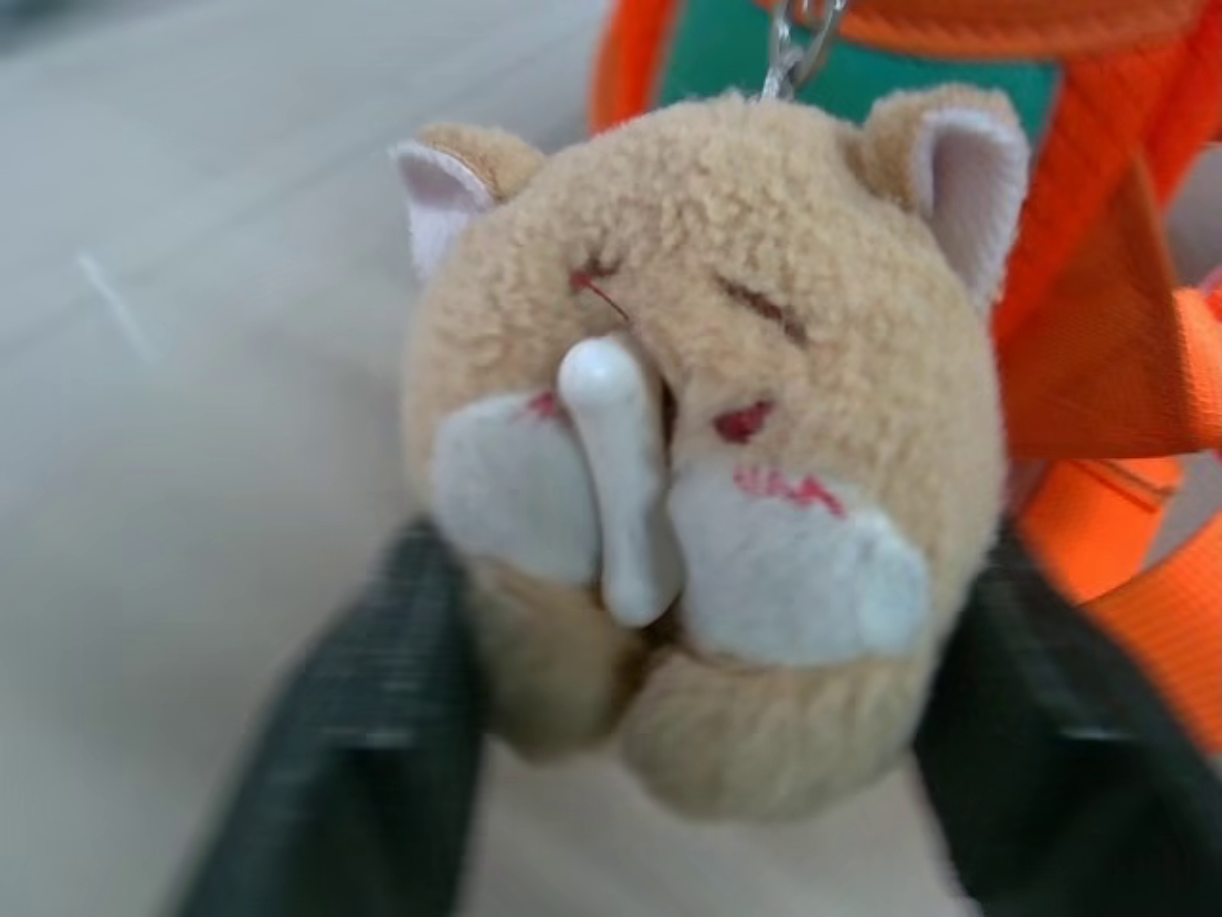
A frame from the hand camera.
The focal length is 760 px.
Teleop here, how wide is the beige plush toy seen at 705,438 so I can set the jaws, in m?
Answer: The breadth of the beige plush toy seen at 705,438 is about 0.058 m.
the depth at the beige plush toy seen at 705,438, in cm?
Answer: Seen from the camera, the beige plush toy seen at 705,438 lies at a depth of 6.7 cm.
